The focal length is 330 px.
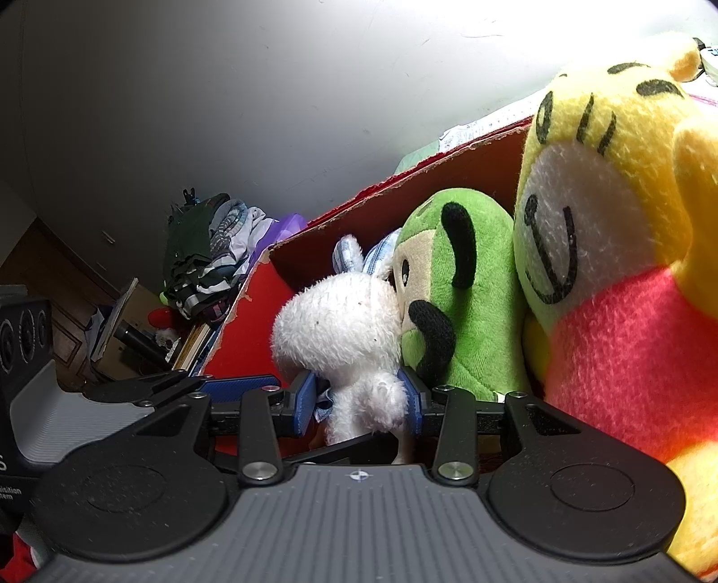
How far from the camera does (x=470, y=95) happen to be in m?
0.471

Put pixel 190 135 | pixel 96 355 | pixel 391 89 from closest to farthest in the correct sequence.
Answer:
pixel 391 89, pixel 190 135, pixel 96 355

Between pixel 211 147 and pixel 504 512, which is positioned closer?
pixel 504 512

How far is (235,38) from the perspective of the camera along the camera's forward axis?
0.477 metres

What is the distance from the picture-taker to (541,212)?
3.73 inches

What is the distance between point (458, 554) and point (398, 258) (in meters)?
0.143

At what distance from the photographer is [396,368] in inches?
5.84

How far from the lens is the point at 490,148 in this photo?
159 millimetres

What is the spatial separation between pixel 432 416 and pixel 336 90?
606mm

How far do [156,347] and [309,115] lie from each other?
0.769 meters

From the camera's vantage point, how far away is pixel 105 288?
195.6 cm

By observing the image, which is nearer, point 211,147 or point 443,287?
point 443,287

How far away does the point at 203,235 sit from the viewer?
0.650 meters

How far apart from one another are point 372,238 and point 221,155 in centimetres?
69.3

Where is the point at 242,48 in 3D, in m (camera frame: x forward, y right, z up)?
(0.495, -0.233, 0.470)

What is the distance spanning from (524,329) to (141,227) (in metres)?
1.450

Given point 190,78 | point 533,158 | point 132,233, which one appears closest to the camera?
point 533,158

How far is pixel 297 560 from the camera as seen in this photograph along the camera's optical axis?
0.114 ft

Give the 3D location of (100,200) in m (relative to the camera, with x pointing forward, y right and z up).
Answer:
(1.092, -1.145, 0.392)

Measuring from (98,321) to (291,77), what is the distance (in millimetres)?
1213

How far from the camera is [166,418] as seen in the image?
72 mm

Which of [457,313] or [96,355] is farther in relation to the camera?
[96,355]

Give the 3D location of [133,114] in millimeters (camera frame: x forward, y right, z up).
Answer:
(683, -646, 497)
